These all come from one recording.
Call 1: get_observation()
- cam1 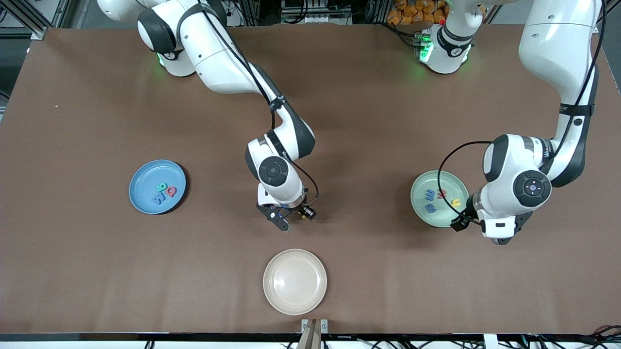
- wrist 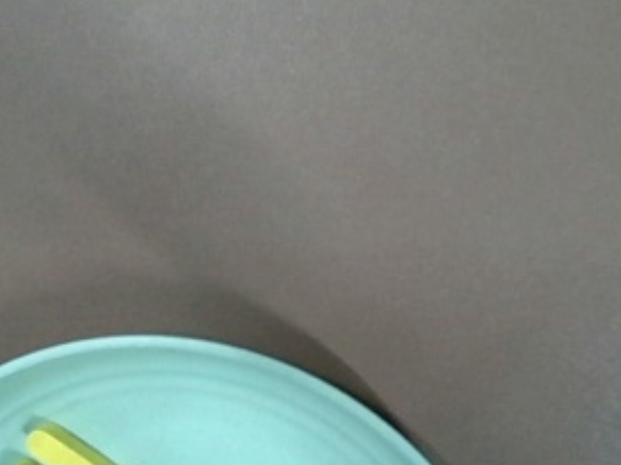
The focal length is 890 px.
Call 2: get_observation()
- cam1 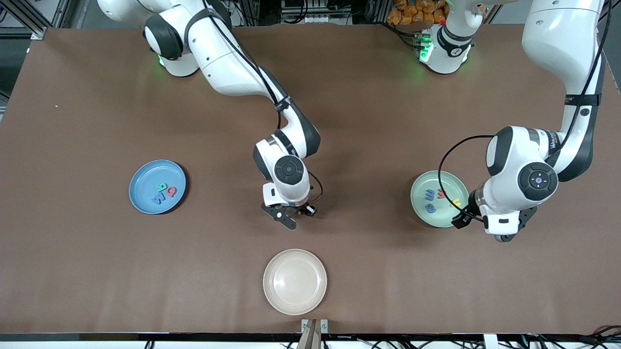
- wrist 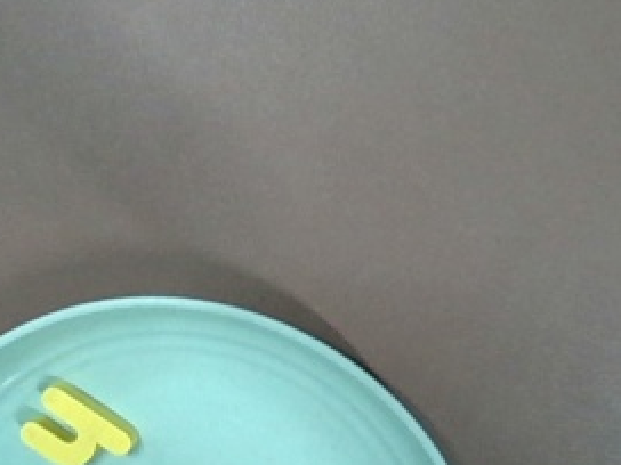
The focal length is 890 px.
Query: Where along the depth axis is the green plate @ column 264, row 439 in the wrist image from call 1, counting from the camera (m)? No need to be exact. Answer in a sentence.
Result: The camera's distance to the green plate @ column 264, row 439 in the wrist image from call 1 comes out to 0.26m.
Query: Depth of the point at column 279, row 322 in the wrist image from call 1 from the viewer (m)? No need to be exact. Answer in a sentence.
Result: The point at column 279, row 322 in the wrist image from call 1 sits 0.26m from the camera.
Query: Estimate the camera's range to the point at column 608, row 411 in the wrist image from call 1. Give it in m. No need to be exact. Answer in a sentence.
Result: The camera depth at the point at column 608, row 411 in the wrist image from call 1 is 0.26m.
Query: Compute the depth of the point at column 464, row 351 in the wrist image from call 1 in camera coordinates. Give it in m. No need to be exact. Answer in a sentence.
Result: The point at column 464, row 351 in the wrist image from call 1 has a depth from the camera of 0.26m.
